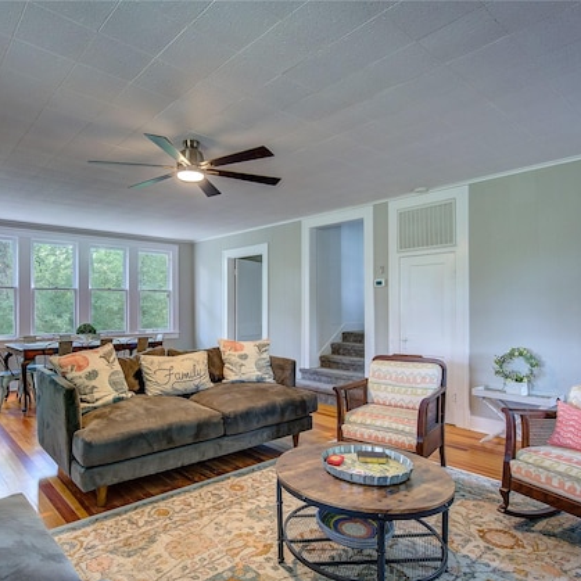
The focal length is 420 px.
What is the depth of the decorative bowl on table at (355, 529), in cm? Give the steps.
Edges: (316, 521), (393, 535)
True span ≈ 37.9 cm
Span in the image = sqrt((393 - 316)^2 + (535 - 521)^2) = 78 px
Depth = focal length * true span / span in the image = 420 * 37.9 / 78 = 204.1 cm
